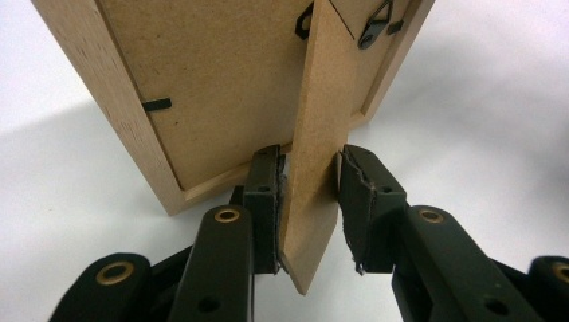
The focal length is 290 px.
depth of point column 513, row 78 (cm): 21.2
Euclidean distance point column 59, row 154 to point column 310, row 81 (cm): 13.4
point column 121, row 248 to point column 309, row 234 straight line (cm): 8.9
depth at point column 310, row 81 (cm): 7.4
spatial distance point column 145, row 254 to point column 513, row 78 (cm): 26.4
point column 121, row 248 depth (cm): 12.4
lens-to-point column 59, row 154 distance (cm): 14.0
point column 145, row 254 distance from viewpoint (cm): 12.5
